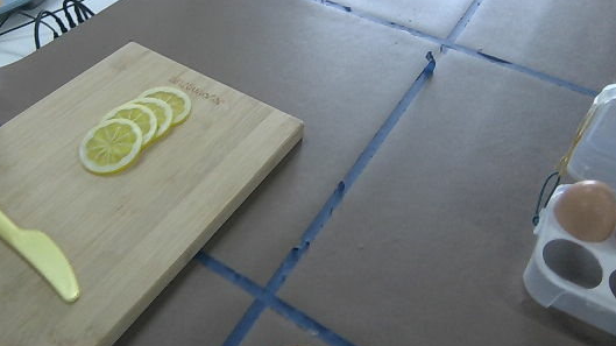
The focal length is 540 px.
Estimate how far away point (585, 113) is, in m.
0.569
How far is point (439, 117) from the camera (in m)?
0.564
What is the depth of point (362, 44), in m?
0.660
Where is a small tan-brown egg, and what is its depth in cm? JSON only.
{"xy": [588, 203], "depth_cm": 40.9}
